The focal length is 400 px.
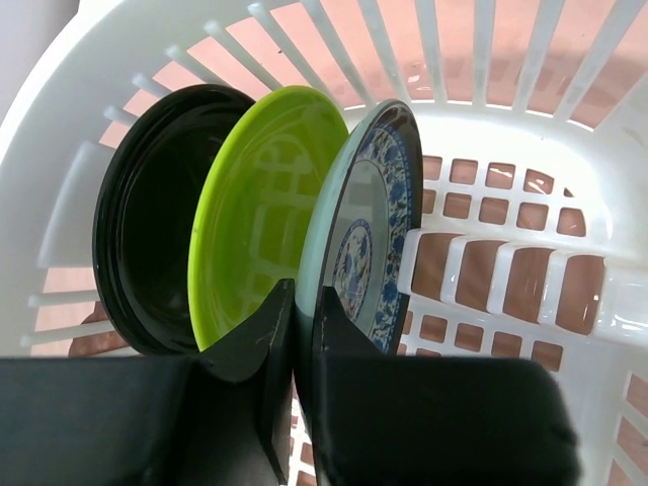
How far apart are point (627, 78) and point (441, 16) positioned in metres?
0.076

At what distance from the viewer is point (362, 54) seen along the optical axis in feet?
0.621

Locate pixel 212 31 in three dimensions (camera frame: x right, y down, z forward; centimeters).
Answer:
(-4.8, -9.3, 17.0)

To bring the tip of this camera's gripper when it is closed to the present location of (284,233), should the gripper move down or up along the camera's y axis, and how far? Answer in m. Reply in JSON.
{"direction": "up", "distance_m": 0.023}

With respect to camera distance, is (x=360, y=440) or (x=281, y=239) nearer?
(x=360, y=440)

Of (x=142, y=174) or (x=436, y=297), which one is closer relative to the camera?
(x=142, y=174)

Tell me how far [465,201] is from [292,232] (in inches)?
4.71

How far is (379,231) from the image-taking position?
19.8 centimetres

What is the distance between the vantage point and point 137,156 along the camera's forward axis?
165 mm

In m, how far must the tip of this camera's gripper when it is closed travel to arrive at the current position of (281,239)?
0.046

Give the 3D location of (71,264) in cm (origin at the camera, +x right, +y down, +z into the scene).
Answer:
(-13.9, 1.0, 21.7)

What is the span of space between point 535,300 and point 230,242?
0.150m

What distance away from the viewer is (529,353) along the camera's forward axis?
233mm

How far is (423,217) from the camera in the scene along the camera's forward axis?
256 mm

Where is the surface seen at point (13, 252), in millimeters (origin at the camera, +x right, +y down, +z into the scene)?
(-152, 3, 192)

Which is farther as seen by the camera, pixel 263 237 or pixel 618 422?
pixel 618 422

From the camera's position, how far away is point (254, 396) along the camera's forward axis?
72 millimetres

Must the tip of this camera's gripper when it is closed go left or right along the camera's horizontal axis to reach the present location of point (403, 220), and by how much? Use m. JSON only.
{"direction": "right", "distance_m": 0.049}

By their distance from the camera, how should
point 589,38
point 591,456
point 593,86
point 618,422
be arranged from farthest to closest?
point 618,422 > point 593,86 > point 589,38 > point 591,456

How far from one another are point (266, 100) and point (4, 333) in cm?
17.7

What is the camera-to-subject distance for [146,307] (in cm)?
18.3

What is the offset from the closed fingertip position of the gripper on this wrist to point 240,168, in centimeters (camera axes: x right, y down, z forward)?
(-2.6, -4.6, 0.2)

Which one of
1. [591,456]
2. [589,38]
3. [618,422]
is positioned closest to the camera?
[591,456]

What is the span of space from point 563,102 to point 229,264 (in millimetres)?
175

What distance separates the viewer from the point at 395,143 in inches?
7.01

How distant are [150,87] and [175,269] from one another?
0.088 m

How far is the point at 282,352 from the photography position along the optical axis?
9.7 centimetres
